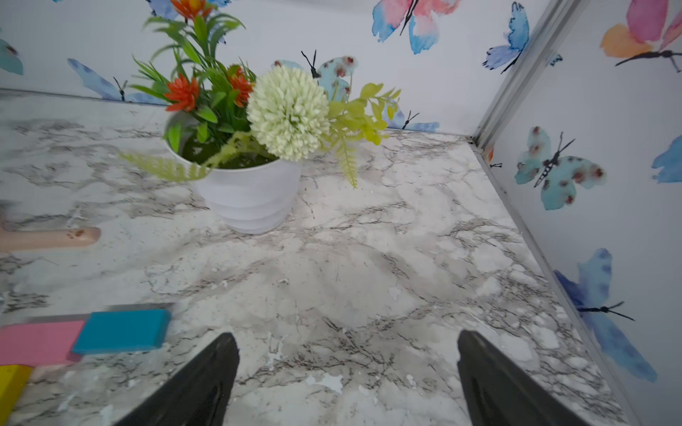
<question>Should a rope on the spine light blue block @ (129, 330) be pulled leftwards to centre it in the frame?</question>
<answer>no</answer>
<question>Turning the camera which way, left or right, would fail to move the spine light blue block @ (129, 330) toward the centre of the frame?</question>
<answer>right</answer>
